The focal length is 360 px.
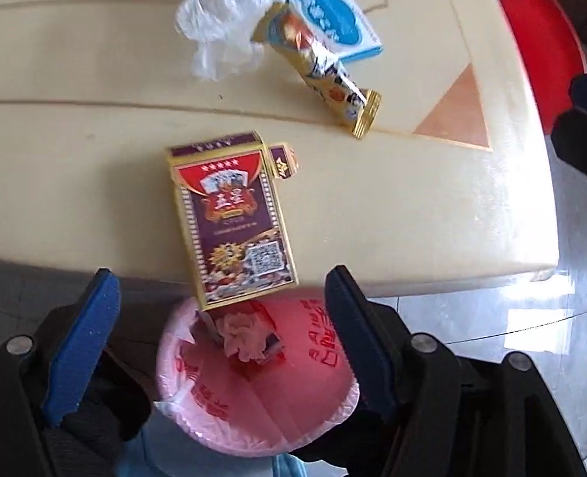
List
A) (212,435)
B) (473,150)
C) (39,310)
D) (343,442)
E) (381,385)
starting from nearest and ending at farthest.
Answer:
(381,385) → (473,150) → (212,435) → (343,442) → (39,310)

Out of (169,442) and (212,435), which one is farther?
(169,442)

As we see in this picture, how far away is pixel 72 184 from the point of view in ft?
0.664

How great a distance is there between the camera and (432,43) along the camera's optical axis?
12.02 inches

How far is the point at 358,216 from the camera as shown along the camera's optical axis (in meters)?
0.259

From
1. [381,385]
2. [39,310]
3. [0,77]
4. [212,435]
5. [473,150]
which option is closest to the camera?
[381,385]

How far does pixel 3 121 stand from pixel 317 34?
0.247 meters

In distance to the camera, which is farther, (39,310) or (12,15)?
(39,310)

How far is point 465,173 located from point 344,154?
125mm

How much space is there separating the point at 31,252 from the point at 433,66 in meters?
0.372

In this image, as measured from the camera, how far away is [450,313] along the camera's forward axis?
2.726 feet

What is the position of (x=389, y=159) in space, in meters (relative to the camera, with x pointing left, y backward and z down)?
(-0.077, -0.272, -0.059)

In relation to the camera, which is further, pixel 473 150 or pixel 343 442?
pixel 343 442

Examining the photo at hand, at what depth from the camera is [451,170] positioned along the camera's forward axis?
0.954 feet

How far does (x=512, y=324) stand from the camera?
0.906 m

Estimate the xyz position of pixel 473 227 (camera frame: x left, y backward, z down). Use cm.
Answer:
(-16.2, -29.3, -0.4)

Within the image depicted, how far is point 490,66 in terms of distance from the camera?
0.331 metres

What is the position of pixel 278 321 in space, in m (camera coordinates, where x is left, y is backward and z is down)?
(0.024, -0.641, 0.151)

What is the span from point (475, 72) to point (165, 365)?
0.476 m

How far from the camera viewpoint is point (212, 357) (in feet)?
2.014

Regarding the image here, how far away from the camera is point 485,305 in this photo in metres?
0.871

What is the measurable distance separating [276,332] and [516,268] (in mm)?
443

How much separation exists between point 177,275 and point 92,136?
111mm
